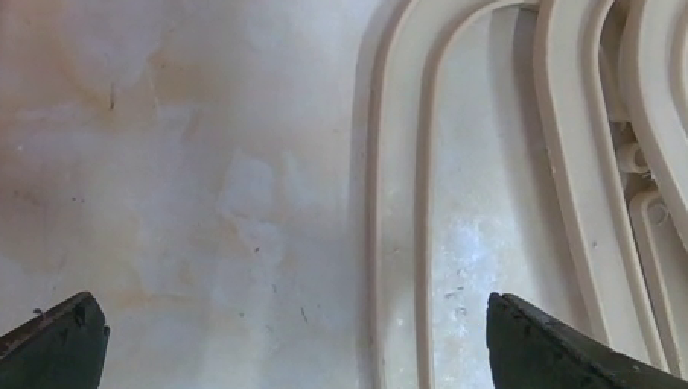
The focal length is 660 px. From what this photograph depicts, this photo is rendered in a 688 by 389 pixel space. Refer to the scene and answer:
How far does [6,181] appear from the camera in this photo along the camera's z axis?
6.15 inches

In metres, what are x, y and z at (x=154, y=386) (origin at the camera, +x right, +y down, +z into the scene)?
(-0.050, 0.051, 0.168)

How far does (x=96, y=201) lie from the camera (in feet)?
0.530

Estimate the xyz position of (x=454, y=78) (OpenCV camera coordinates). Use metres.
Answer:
(0.029, -0.031, 0.181)

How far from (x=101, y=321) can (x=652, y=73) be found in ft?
0.504

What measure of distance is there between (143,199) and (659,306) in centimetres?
15.2

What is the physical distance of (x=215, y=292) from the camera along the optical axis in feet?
0.557

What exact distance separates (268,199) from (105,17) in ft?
0.199

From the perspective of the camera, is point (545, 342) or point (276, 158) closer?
point (545, 342)

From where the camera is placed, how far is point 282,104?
17.0 cm

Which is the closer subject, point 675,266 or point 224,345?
point 224,345

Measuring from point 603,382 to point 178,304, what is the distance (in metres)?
0.108

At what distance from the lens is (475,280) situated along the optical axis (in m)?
0.186

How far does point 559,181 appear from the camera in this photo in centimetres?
17.9

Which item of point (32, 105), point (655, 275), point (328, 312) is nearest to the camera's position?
point (32, 105)

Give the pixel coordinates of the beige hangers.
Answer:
[570, 120]

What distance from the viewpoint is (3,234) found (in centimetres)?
15.7

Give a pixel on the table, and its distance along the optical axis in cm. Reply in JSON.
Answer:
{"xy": [218, 167], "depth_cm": 16.8}

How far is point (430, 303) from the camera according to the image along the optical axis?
0.181m
